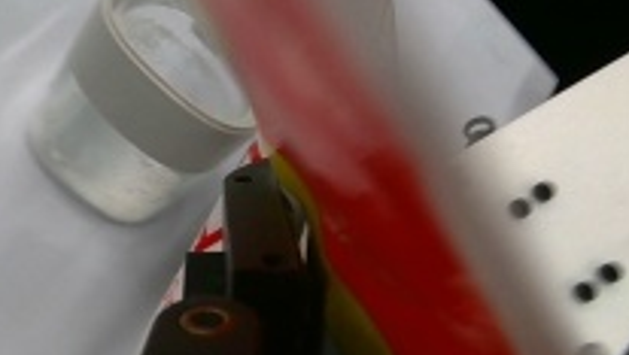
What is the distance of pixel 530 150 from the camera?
0.157 metres

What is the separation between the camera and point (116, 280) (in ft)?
0.925

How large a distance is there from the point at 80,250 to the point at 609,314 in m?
0.209

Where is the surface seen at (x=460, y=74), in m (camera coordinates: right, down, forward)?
(0.101, -0.073, 0.493)

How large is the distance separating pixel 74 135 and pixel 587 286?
0.187 meters

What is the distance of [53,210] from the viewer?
276 millimetres

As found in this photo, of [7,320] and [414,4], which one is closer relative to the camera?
[7,320]

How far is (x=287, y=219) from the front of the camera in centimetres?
9.4

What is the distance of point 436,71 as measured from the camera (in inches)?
18.80

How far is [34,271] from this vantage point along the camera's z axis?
26.2 cm

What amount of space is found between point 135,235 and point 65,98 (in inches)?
3.08

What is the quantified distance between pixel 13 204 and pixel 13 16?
0.095 meters

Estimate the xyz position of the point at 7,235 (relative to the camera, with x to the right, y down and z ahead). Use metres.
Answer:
(-0.128, 0.024, 0.260)

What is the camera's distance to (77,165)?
26.6 cm

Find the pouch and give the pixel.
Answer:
(405, 314)

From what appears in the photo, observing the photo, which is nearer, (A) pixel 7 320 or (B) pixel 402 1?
(A) pixel 7 320

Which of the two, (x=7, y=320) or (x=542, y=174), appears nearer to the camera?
(x=542, y=174)

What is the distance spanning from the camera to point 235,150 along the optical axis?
23.9 cm
